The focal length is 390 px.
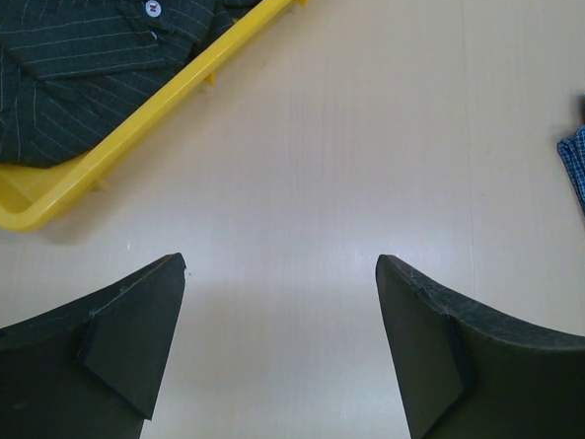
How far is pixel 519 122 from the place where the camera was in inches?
16.23

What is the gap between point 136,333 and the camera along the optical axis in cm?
10.4

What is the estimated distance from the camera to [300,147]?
356 mm

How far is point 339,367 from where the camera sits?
1.092 feet

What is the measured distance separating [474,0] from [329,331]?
1.293 feet

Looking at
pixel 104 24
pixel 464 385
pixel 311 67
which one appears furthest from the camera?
pixel 311 67

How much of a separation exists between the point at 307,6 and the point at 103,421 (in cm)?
39.7

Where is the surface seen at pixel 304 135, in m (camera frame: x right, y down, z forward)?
(0.011, -0.078, 0.359)

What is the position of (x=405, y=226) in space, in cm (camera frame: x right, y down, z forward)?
(10.8, 0.7, 36.6)

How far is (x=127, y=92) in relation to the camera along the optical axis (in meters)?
0.306

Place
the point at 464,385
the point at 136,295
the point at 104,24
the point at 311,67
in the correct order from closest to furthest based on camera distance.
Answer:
the point at 464,385
the point at 136,295
the point at 104,24
the point at 311,67

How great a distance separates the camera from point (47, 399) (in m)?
0.068

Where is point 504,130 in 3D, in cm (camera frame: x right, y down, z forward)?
(22.6, -9.5, 40.7)

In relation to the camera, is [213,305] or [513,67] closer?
[213,305]

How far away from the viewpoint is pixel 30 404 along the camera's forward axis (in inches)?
2.50

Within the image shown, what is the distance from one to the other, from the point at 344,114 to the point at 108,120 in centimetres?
20.9

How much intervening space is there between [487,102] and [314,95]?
0.192 meters

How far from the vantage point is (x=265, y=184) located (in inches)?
13.55

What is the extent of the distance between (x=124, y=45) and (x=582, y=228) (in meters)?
0.476

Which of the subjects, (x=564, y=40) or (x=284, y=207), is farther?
(x=564, y=40)

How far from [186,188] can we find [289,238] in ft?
0.321

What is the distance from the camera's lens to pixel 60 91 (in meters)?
0.291
